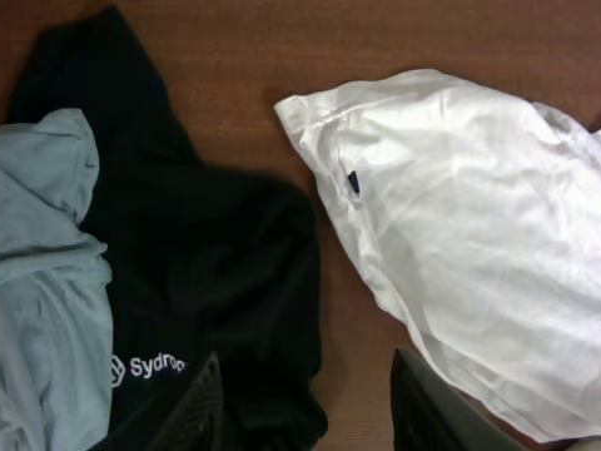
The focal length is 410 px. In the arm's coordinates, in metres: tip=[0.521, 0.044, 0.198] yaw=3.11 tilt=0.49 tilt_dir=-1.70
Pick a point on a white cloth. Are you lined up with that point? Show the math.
White cloth: at (542, 290)
Where the gripper would land: (292, 286)
Gap right in the picture ≈ 0.191 m
Gap up in the picture ≈ -0.005 m
Picture right, in the arm's axes = (cos(yaw), sin(yaw)) = (cos(3.11), sin(3.11)) = (-1.000, 0.032)
Picture up, in the arm's axes = (-sin(yaw), cos(yaw)) = (-0.032, -1.000)
Move = gap right × picture right + gap up × picture up = 0.191 × (-1.000, 0.032) + (-0.005) × (-0.032, -1.000) = (-0.191, 0.011) m
Goal = tip + move = (0.521, 0.044) + (-0.191, 0.011) = (0.330, 0.055) m
Distance to move = √((-0.191)² + 0.011²) = 0.191 m
Lined up (within 0.02 m)? 0.191 ≥ 0.02, so no
